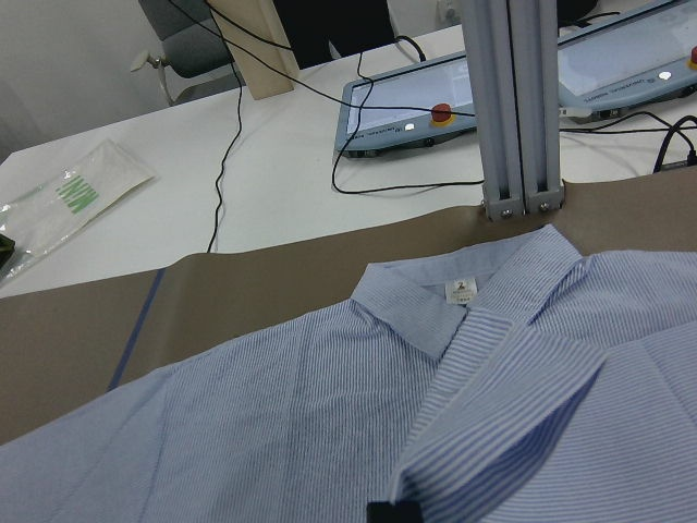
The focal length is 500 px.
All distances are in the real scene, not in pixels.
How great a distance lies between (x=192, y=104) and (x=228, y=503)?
39.89 inches

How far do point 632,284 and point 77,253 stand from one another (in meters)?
0.841

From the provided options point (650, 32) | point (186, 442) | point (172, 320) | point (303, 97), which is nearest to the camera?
point (186, 442)

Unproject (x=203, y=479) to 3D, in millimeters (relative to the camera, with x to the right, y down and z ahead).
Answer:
(-110, 164, 376)

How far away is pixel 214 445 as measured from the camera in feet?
1.294

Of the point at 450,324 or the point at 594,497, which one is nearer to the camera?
the point at 594,497

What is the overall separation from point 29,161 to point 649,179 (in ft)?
4.361

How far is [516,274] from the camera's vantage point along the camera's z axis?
1.326 ft

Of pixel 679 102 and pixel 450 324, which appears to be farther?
pixel 679 102

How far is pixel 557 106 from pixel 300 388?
0.978 feet

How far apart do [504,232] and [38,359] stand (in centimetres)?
49.3

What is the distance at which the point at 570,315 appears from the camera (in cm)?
37.8

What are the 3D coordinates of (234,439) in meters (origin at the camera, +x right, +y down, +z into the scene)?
(-0.090, 0.140, 0.392)

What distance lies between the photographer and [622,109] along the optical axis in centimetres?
66.7

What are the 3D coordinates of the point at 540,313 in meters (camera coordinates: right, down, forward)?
(0.146, 0.041, 0.386)

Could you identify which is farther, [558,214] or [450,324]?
[558,214]

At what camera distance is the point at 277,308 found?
1.566ft

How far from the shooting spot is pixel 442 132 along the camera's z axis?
2.417 ft

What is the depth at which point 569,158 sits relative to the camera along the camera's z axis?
65.5 centimetres

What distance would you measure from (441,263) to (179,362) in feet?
0.846

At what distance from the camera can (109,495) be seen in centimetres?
39.0

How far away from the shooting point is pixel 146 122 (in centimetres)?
117.9

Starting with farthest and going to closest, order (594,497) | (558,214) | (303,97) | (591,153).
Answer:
1. (303,97)
2. (591,153)
3. (558,214)
4. (594,497)
